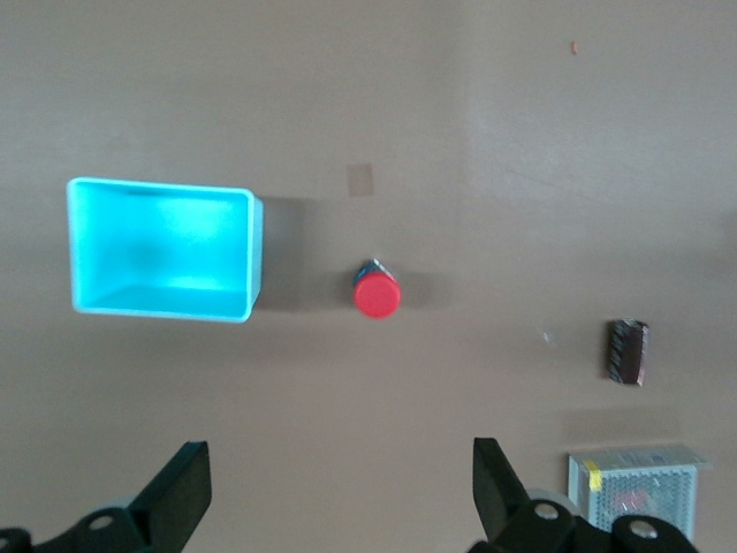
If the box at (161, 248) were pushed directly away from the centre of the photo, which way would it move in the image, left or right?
left
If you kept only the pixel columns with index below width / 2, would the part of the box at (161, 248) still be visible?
yes
